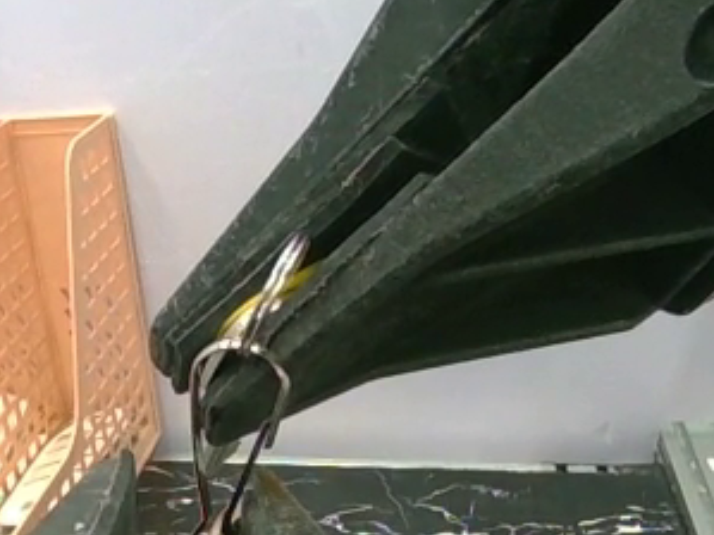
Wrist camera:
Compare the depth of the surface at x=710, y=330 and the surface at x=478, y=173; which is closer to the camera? the surface at x=478, y=173
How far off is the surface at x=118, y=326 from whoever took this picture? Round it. 27 inches
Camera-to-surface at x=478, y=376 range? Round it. 30 inches
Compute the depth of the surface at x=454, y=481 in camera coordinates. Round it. 28 inches
